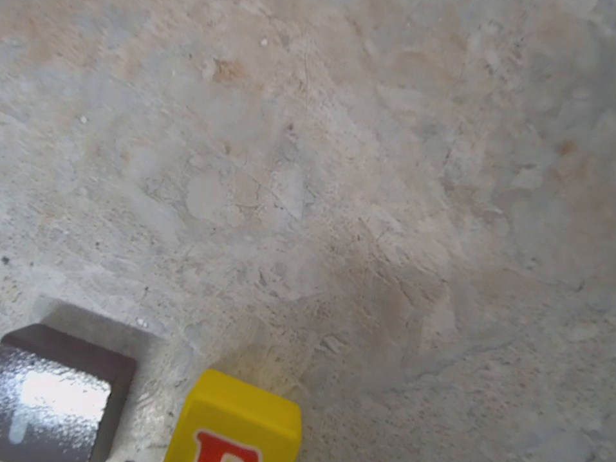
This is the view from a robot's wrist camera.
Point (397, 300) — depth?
about 12.2 cm
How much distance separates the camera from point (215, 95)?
about 12.1 cm
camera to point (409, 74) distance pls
about 12.1 cm
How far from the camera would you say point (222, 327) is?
about 12.2 cm
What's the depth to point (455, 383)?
about 12.2 cm
